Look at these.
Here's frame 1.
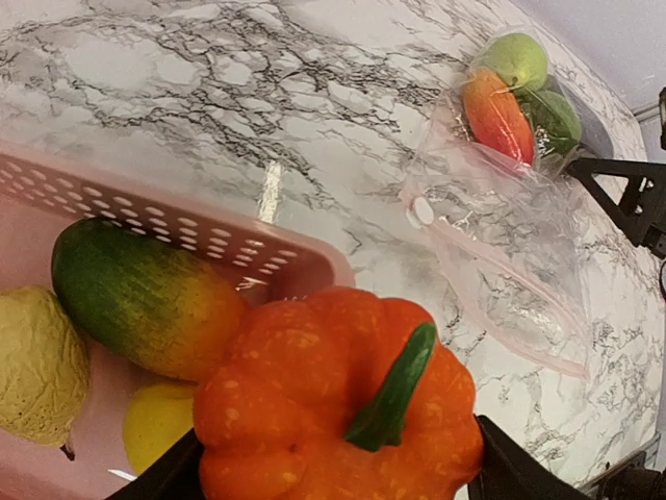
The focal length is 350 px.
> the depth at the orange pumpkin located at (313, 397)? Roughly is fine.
Approximately 7 centimeters.
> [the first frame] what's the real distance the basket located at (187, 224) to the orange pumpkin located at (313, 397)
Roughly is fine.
Approximately 10 centimeters.
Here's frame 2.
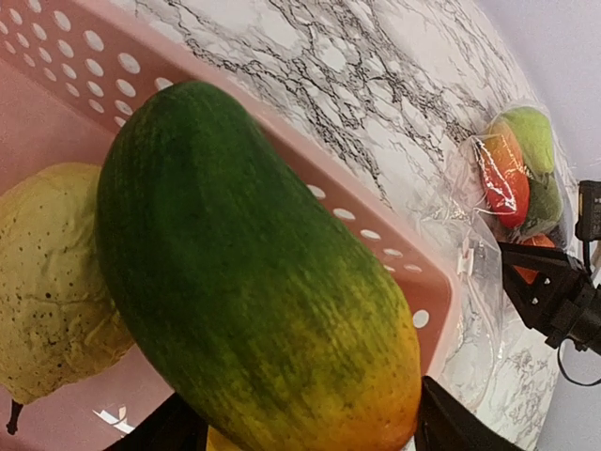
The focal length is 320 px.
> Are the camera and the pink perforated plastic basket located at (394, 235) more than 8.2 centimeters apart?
Yes.
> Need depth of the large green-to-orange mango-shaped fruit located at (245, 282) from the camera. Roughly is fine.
Approximately 6 centimeters.
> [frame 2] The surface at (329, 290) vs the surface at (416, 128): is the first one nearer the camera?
Yes.
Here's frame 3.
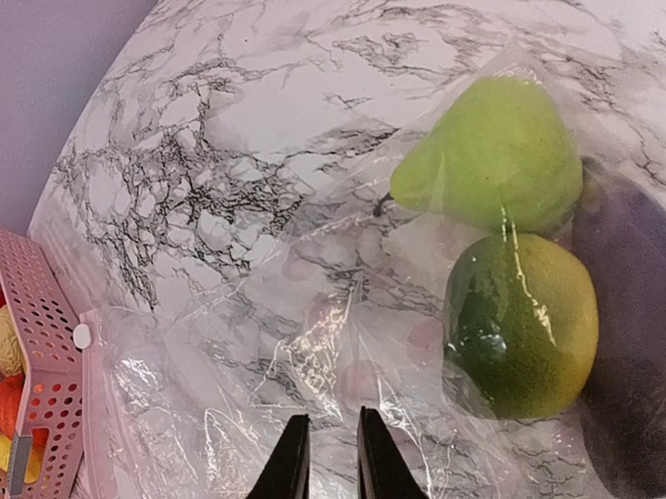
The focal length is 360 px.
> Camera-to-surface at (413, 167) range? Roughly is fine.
Approximately 15 centimeters.
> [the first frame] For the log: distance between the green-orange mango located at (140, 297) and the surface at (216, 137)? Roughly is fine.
Approximately 13 centimeters.
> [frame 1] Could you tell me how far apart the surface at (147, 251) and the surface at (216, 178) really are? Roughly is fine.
Approximately 8 centimeters.
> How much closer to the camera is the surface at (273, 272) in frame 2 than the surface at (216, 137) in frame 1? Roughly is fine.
15 centimeters.
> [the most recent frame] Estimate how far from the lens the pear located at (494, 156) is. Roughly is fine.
Approximately 12 centimeters.
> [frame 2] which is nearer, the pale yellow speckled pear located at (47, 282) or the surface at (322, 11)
The pale yellow speckled pear located at (47, 282).
